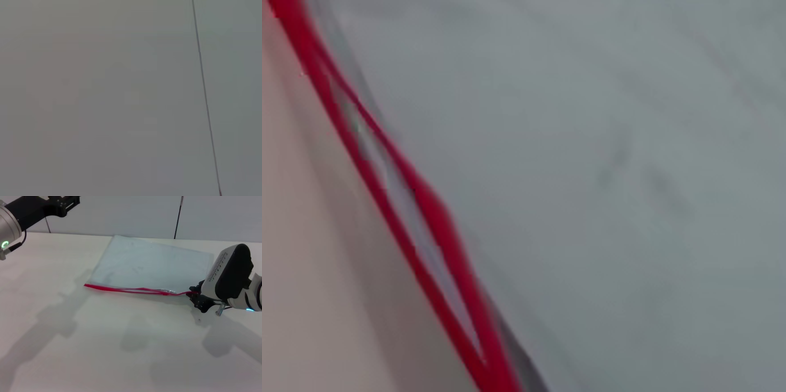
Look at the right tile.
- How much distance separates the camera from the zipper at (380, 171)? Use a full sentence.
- Along the camera's viewing axis, the zipper at (380, 171) is 27.2 cm out.
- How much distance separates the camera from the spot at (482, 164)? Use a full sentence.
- Along the camera's viewing axis, the spot at (482, 164) is 28.9 cm out.
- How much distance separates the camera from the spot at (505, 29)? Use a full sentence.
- Along the camera's viewing axis, the spot at (505, 29) is 33.2 cm out.
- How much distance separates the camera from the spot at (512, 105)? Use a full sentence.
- Along the camera's viewing axis, the spot at (512, 105) is 31.0 cm out.
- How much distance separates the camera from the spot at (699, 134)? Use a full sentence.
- Along the camera's viewing axis, the spot at (699, 134) is 33.9 cm out.
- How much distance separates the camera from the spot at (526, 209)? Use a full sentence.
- Along the camera's viewing axis, the spot at (526, 209) is 28.6 cm out.
